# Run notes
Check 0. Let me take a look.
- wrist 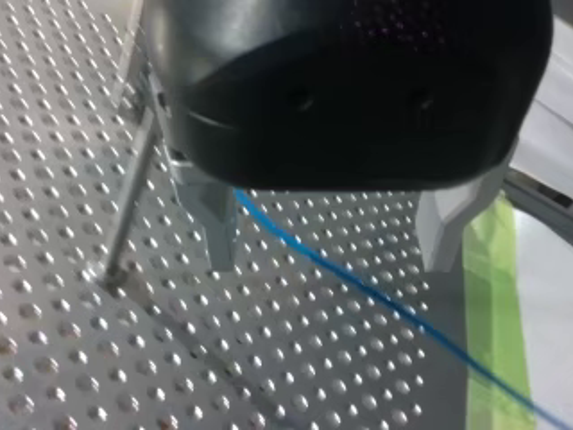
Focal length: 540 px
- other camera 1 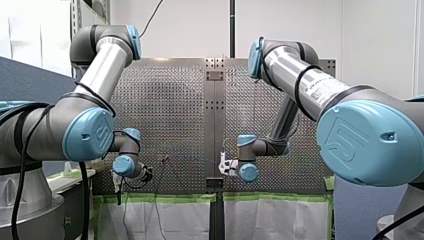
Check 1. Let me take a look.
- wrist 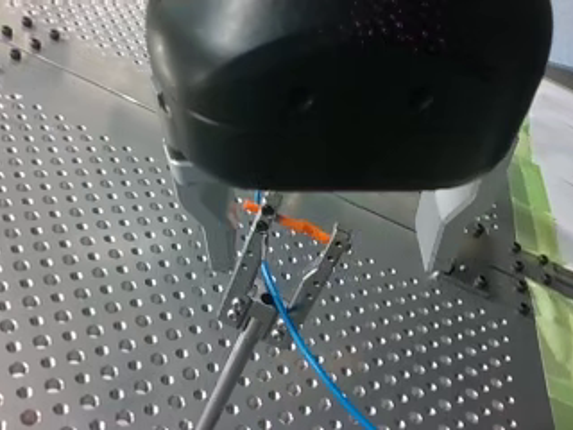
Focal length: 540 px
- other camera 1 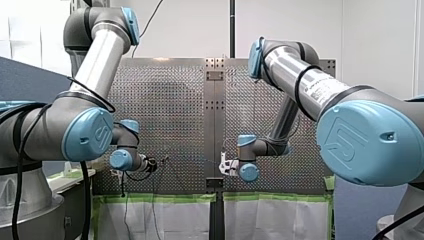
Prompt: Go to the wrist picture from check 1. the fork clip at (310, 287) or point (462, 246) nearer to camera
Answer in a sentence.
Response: Between the fork clip at (310, 287) and point (462, 246), the one more in the foreground is the fork clip at (310, 287).

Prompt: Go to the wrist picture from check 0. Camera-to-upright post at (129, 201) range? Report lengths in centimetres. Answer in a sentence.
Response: Measured from the camera, the upright post at (129, 201) is 24.7 centimetres away.

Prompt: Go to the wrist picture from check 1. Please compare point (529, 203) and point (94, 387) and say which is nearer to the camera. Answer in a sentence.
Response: Of point (529, 203) and point (94, 387), the lower depth value goes to point (94, 387).

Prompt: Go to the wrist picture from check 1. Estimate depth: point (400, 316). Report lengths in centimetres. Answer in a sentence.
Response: Seen from the camera, point (400, 316) lies at a depth of 41.0 centimetres.

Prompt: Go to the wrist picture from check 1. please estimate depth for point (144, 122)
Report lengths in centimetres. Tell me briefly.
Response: Point (144, 122) sits 48.6 centimetres from the camera.

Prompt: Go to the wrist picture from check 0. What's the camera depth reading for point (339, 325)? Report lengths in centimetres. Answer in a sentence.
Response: Judging by eye, point (339, 325) is 33.4 centimetres from the camera.

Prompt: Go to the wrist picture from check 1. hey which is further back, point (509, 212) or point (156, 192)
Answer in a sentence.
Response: Between point (509, 212) and point (156, 192), the greater distance from the camera belongs to point (509, 212).

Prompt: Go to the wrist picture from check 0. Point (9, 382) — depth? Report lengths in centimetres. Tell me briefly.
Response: In camera coordinates, point (9, 382) has a depth of 23.6 centimetres.

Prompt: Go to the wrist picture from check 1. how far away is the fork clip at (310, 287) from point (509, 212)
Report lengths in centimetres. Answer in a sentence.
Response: As the crow flies, point (509, 212) to the fork clip at (310, 287) is 46.3 centimetres.

